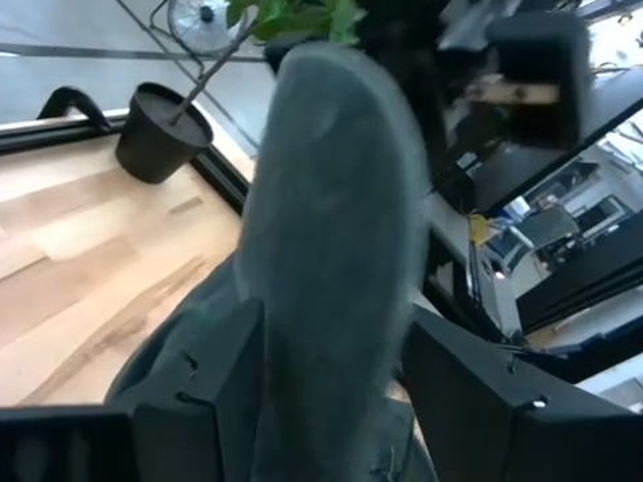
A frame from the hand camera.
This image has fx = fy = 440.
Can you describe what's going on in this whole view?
A dark, soft-looking grey-green item is up close between the dark jaws of a gripper, above a light wooden surface. A plant in a black pot and a fan are visible toward the upper left. The right side shows dark equipment and a cluttered, bright room, all seen at a tilt.
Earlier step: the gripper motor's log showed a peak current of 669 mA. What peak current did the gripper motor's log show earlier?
The log showed a peak current of 669 mA.
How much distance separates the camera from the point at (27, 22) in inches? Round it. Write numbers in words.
seventy-nine inches
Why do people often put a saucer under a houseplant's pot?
To catch draining water
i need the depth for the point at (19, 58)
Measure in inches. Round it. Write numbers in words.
seventy-two inches
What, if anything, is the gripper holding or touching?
A dark grey-green, soft-looking item
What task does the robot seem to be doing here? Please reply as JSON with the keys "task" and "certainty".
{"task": "handling a dark, soft-looking item above a wooden surface", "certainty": "medium"}
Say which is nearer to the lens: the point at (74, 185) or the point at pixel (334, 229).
the point at pixel (334, 229)
